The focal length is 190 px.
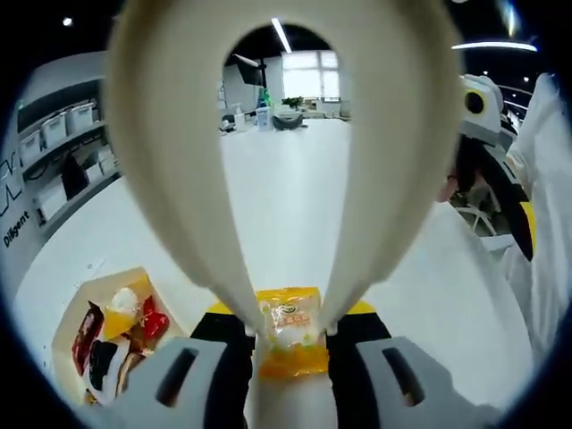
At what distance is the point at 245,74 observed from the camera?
1.391 meters

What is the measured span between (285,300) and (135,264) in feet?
0.680

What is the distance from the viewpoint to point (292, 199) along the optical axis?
0.942ft

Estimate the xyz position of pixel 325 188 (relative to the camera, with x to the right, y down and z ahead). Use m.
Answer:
(0.060, -0.043, 0.314)

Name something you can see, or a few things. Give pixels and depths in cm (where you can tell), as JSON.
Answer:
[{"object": "container", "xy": [76, 308]}, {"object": "white table", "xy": [286, 206], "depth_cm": 27.4}]

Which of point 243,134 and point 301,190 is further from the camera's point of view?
point 243,134

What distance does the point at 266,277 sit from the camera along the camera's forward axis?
0.168 meters

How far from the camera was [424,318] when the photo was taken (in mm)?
108

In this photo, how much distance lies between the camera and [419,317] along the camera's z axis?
0.364 ft

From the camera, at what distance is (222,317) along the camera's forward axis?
0.264 ft

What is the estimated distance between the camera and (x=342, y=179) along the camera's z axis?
1.131 feet

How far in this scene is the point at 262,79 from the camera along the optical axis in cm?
159.0

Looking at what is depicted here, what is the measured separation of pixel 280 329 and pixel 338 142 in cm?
62.7

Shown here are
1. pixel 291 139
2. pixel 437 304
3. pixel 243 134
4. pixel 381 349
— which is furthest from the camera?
pixel 243 134

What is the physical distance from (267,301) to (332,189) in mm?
227

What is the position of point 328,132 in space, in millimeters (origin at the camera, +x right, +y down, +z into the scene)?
(177, -372, 804)

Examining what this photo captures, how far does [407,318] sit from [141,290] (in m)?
0.225
